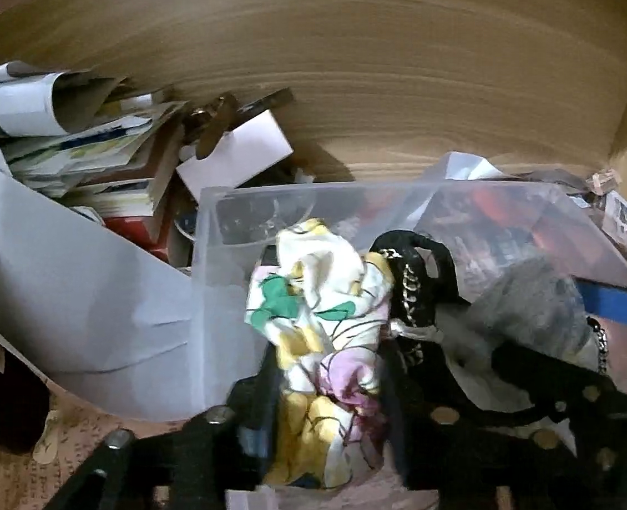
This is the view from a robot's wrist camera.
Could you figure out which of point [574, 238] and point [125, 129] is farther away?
point [574, 238]

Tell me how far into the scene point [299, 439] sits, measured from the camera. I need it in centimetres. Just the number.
8.9

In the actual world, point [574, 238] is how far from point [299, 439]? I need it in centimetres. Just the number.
23.5

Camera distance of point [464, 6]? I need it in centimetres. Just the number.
20.8

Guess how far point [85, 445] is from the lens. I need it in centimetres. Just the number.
14.2

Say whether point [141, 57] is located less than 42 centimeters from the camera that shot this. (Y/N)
Y

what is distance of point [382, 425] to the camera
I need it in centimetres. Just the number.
9.5

